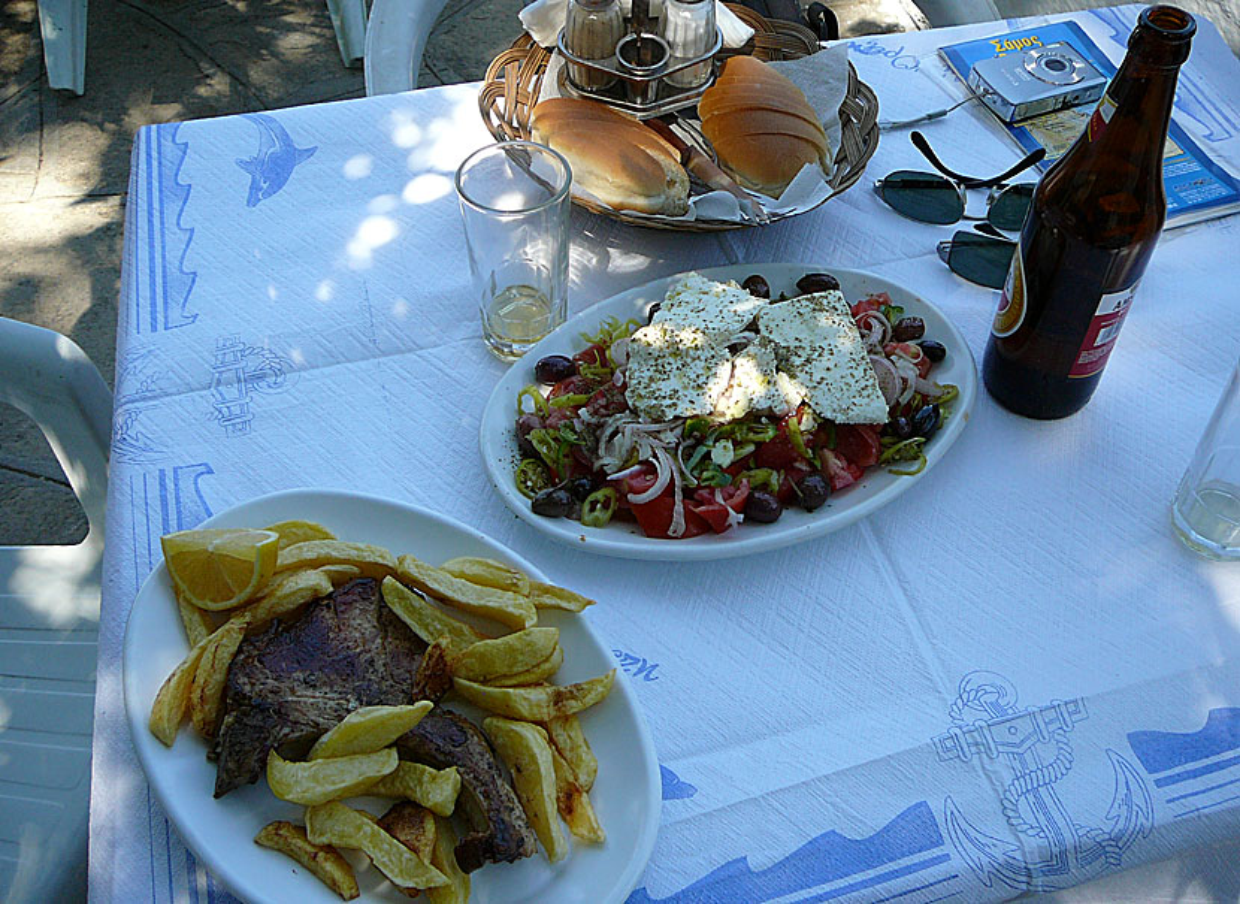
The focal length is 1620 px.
| the sunglasses located at (950, 209) z-depth (metres) | 1.077 |
| distance camera to the oval plate of greek salad located at (728, 411) (metres) | 0.879 |
| the grilled meat piece located at (314, 677) → the oval plate of greek salad located at (728, 411) length (metres) | 0.274 |
| measured depth of the clear drinking glass located at (517, 241) (metres) | 0.953 |
| the french fry located at (537, 698) to the sunglasses located at (950, 209) dist (metres) | 0.507 |
| front-most of the french fry located at (537, 698), the point at (188, 272) | french fry located at (537, 698) |
| depth at the grilled meat piece located at (314, 677) (metres) | 0.734 |
| the point at (272, 740) vs the point at (1098, 36) closest | point at (272, 740) |
